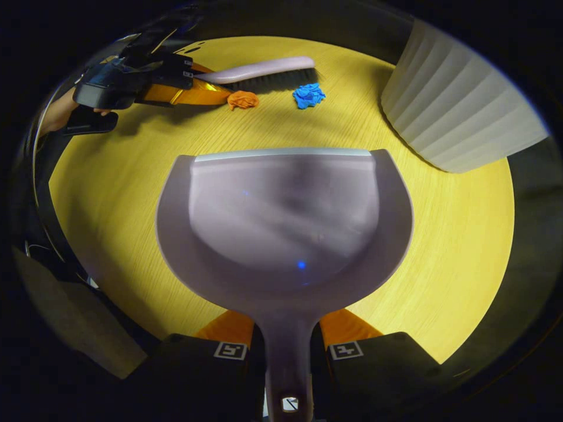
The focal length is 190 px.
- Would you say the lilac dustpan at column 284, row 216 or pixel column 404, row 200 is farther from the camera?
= lilac dustpan at column 284, row 216
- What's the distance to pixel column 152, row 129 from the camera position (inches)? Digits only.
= 8.3
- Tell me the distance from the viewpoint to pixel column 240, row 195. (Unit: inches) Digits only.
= 6.6
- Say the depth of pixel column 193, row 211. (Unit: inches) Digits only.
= 6.5
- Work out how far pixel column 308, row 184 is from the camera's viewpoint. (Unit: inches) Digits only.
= 6.6
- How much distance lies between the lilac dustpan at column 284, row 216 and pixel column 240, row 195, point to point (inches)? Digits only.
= 1.8
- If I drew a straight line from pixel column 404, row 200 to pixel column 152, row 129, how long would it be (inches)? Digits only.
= 13.2
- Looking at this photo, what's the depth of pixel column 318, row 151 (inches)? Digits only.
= 6.5
